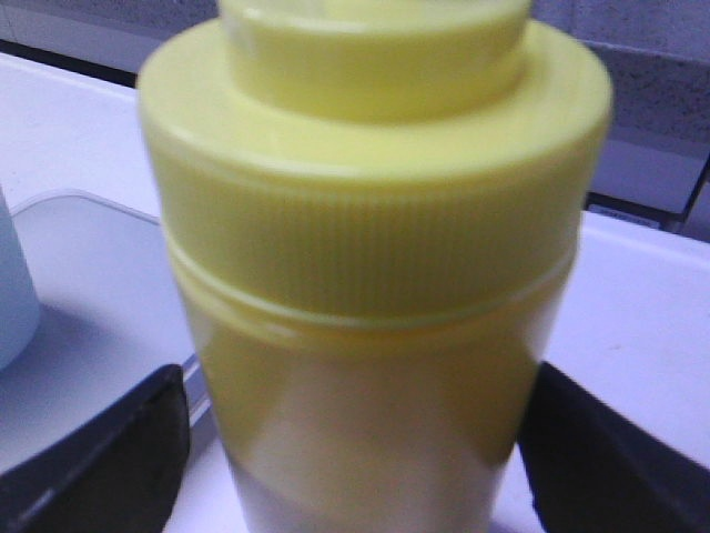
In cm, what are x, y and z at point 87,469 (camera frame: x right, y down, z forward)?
(-3.6, 2.9, 7.5)

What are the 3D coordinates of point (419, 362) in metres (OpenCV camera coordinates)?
(0.008, 0.013, 0.067)

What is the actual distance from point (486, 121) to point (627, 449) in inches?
2.08

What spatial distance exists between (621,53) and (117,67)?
0.390 m

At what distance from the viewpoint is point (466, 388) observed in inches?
2.98

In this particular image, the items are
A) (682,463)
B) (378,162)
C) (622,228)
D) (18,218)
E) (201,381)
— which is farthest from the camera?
(622,228)

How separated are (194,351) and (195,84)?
0.148 meters

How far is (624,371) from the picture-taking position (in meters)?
0.233

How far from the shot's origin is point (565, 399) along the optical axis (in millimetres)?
95

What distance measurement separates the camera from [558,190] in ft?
0.215

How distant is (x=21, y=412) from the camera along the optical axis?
0.587ft

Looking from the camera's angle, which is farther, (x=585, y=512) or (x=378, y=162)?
(x=585, y=512)

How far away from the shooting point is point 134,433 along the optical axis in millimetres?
88

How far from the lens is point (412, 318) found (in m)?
0.063

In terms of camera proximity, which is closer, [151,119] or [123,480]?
[151,119]

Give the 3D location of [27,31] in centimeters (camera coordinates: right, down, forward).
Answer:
(-29.5, -20.2, 50.0)

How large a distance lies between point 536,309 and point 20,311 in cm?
18.2

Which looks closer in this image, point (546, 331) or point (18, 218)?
point (546, 331)

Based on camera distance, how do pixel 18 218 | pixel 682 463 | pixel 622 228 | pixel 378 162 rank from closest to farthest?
pixel 378 162 → pixel 682 463 → pixel 18 218 → pixel 622 228

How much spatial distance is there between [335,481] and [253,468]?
17 millimetres

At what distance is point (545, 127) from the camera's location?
63 mm

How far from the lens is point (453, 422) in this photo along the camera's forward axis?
0.079 metres

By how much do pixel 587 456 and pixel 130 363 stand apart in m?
0.158
